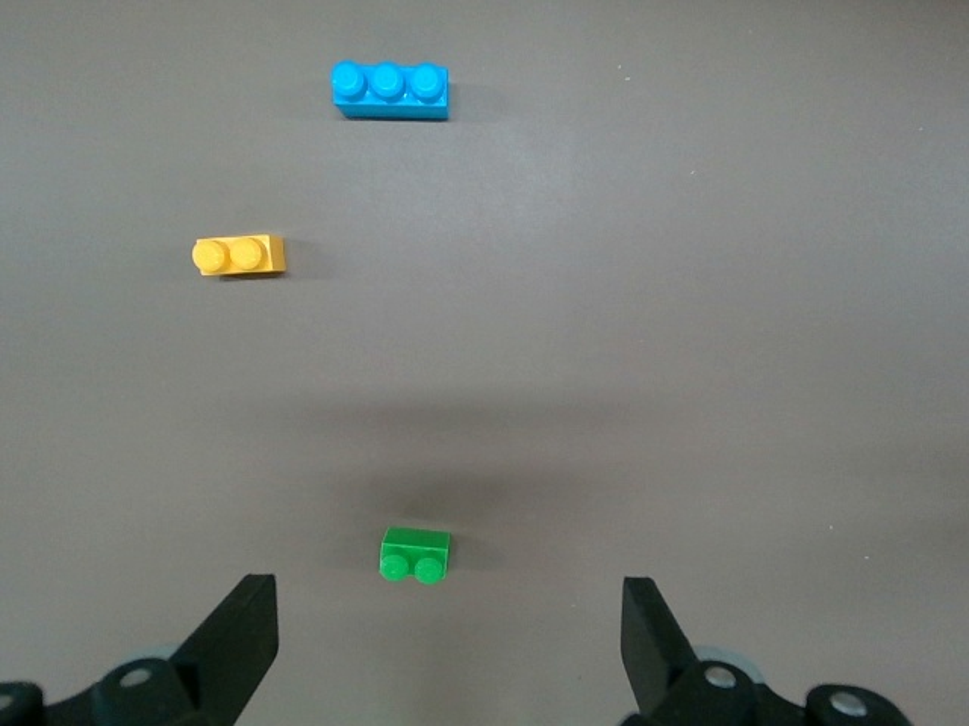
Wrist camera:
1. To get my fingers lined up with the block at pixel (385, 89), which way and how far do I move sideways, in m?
left 0.074 m
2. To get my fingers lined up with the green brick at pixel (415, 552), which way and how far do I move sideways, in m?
left 0.060 m
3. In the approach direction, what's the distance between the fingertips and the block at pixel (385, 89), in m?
0.331 m
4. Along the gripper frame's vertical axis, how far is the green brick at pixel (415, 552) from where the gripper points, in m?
down 0.146 m
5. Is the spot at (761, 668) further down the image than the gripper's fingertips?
yes
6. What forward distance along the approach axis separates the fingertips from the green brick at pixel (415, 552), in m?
0.380 m
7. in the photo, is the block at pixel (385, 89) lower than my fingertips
no
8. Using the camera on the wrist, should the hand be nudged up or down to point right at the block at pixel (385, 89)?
up
